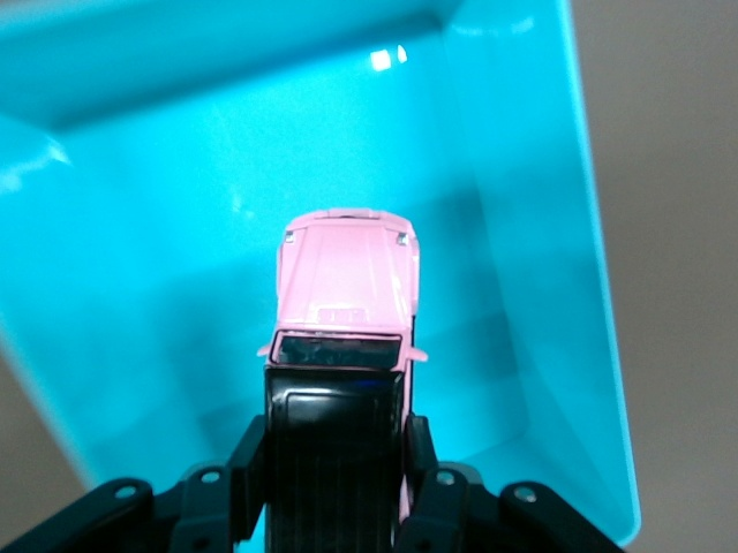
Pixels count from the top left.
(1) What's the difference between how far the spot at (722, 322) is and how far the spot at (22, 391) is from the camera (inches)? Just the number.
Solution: 3.4
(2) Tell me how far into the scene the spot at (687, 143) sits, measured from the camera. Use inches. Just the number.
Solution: 10.4
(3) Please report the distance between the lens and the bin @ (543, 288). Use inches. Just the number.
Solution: 8.9
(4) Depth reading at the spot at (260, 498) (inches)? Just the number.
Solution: 5.4
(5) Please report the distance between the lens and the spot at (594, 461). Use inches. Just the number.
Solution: 9.3
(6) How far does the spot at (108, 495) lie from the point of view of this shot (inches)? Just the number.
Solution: 4.1
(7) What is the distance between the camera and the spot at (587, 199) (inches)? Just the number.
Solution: 7.1
